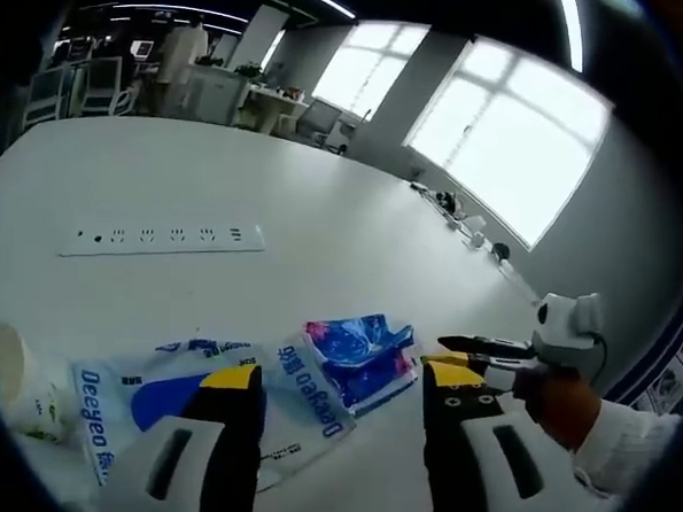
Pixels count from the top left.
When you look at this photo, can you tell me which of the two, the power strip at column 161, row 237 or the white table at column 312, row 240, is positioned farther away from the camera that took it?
white table
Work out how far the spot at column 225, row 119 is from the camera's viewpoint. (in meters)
1.066
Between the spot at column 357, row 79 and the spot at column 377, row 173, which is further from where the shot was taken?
spot at column 357, row 79
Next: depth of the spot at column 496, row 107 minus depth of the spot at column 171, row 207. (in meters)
1.354
